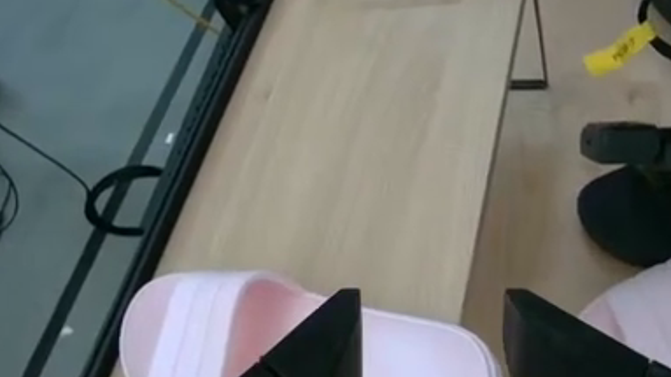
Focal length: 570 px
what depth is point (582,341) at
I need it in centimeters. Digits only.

7.7

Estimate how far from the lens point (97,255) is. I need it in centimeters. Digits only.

196.0

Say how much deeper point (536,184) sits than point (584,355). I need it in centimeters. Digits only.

42.8

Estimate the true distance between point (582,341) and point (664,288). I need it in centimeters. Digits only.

39.3

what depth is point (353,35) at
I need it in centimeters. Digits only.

49.4

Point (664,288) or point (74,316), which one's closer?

point (664,288)

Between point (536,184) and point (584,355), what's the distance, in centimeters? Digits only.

45.4

